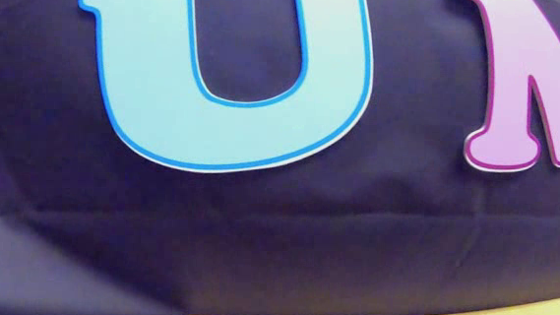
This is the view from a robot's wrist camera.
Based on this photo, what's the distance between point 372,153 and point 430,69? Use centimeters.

12.6

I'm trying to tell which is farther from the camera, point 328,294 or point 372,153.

point 328,294

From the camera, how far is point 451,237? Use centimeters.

36.4

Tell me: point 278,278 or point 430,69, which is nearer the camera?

point 430,69

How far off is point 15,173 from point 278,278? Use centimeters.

46.3

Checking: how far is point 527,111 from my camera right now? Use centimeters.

29.5

